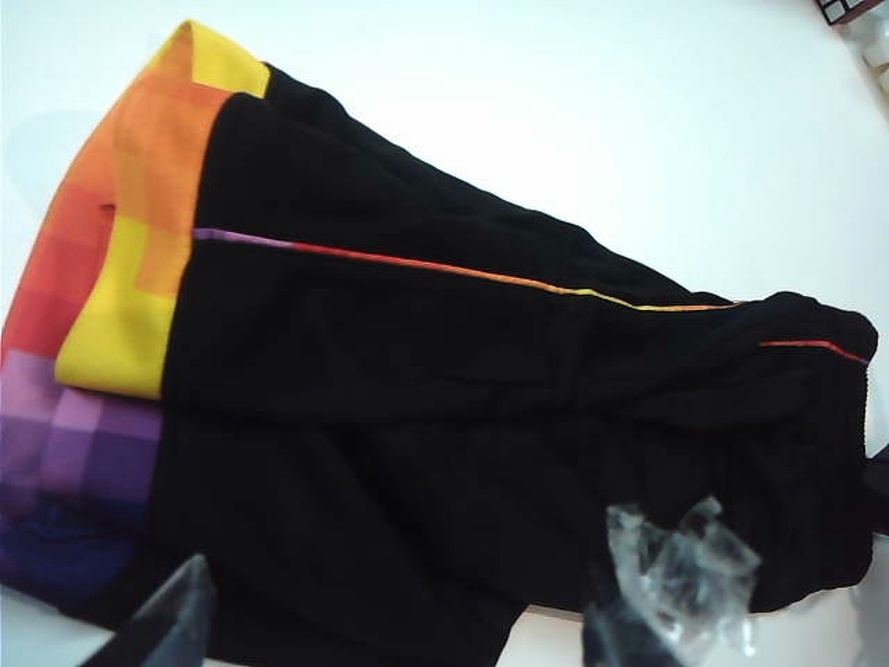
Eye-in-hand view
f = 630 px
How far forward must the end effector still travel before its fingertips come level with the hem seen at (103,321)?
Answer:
4.5 in
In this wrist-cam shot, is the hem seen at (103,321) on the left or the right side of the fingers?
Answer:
left
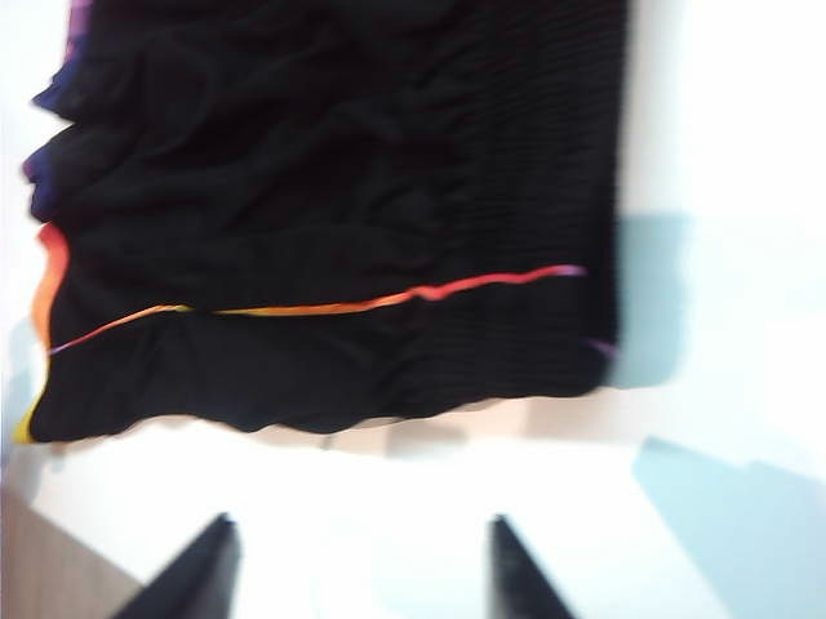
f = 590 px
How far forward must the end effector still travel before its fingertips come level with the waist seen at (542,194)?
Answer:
2.8 in
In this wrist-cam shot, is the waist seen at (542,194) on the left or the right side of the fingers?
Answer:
right
